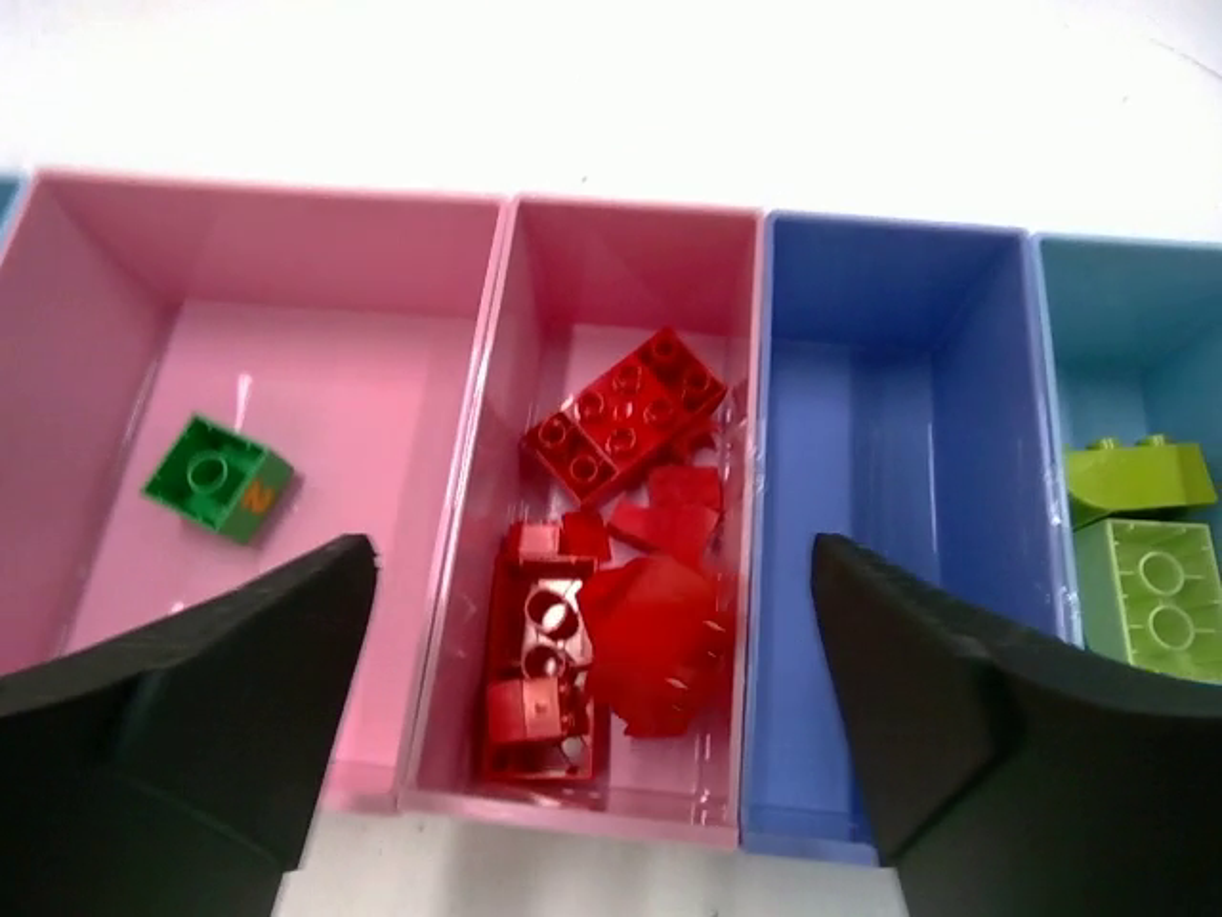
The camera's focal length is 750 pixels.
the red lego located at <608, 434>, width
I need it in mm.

To fit around the red lego located at <608, 434>, the fingers should spread 34mm.

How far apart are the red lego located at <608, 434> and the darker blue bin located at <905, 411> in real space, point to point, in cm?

Straight-line distance, the red lego located at <608, 434> to the darker blue bin located at <905, 411>: 10.9cm.

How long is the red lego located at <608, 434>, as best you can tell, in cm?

Tip to tip, the red lego located at <608, 434> measures about 6.2cm.

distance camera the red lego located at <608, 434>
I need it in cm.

In this image, the depth of the red lego located at <608, 434> is roughly 24.3cm.

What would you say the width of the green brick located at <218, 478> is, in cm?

The breadth of the green brick located at <218, 478> is about 3.6cm.

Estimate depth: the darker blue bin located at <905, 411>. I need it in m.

In camera coordinates, the darker blue bin located at <905, 411> has a depth of 0.266m.

